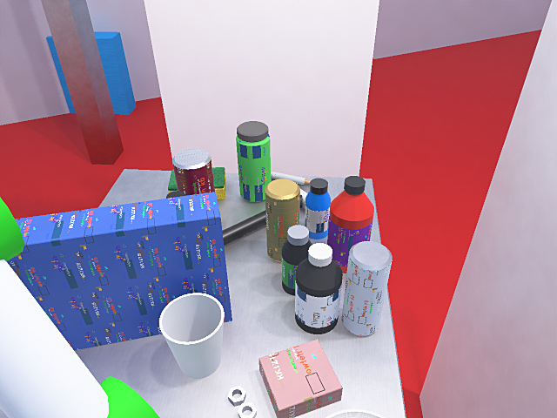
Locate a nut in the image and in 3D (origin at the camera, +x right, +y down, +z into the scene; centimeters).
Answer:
(238, 400), at (-4.7, 22.9, 53.4)

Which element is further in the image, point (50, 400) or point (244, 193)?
point (244, 193)

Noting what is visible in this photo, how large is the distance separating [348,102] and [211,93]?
14.34 inches

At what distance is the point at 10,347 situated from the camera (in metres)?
0.276

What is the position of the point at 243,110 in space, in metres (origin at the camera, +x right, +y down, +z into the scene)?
(-0.096, -0.269, 1.216)

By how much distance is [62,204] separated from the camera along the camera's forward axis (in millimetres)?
2266

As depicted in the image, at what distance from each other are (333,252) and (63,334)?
39.7 centimetres

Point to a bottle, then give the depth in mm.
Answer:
(318, 209), 739 mm

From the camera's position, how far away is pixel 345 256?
69.1 cm

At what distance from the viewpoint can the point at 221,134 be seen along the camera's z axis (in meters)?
1.268

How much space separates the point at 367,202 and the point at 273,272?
0.617 feet

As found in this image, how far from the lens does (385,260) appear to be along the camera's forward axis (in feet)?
1.785

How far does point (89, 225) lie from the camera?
51.4 cm

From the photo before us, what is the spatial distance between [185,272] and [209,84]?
0.742 metres

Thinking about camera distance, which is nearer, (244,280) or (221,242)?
(221,242)

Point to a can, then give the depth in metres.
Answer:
[280,213], 0.670 metres

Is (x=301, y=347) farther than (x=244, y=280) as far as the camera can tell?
No

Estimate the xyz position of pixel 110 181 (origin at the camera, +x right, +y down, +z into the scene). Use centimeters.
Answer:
(-91.0, -14.9, 242.6)

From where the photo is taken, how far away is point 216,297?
0.604m

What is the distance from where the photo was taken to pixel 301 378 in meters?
0.536
